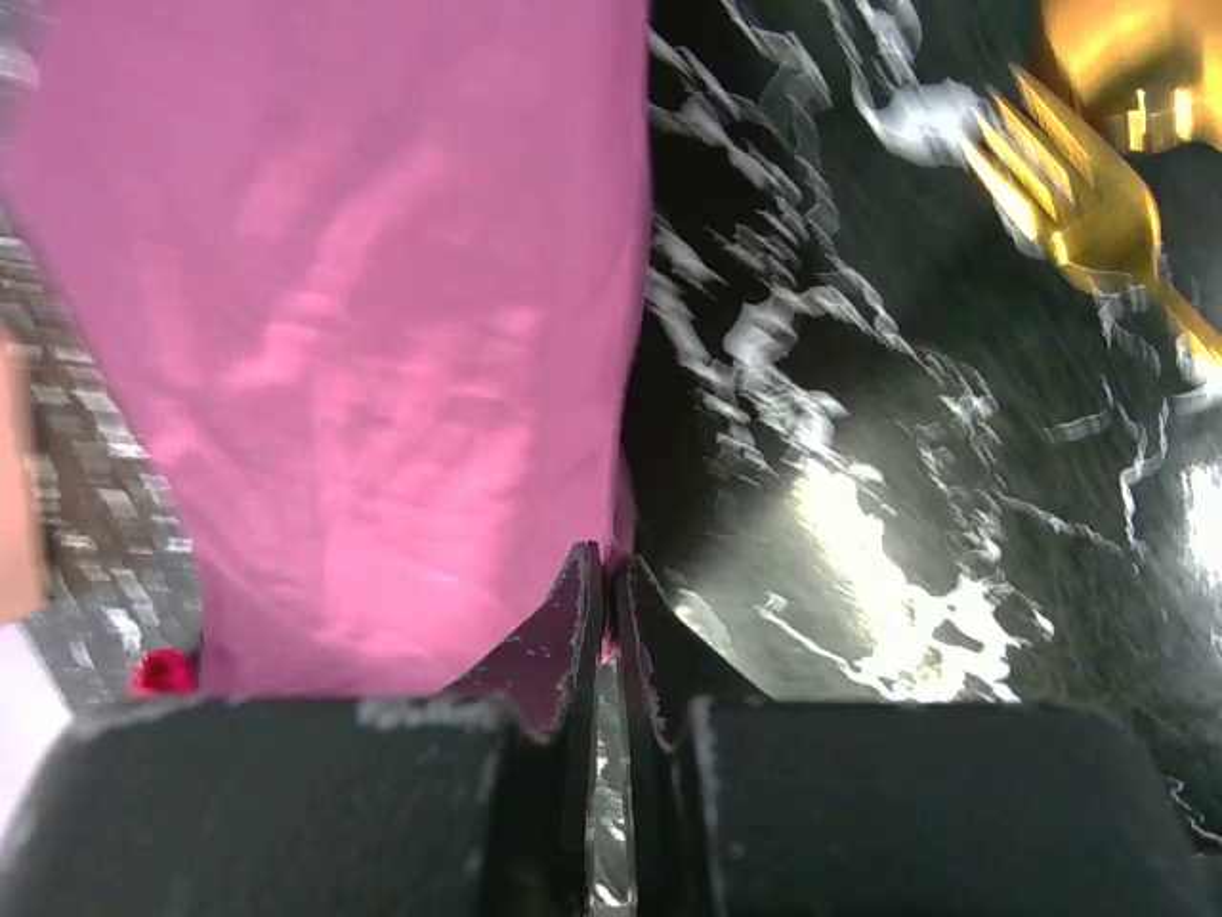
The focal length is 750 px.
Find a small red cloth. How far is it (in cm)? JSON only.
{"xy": [167, 669], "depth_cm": 54.3}
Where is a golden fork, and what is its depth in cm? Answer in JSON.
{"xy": [1054, 176], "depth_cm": 19.8}
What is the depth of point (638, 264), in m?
0.27
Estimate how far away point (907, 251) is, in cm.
22.5
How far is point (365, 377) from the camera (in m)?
0.34
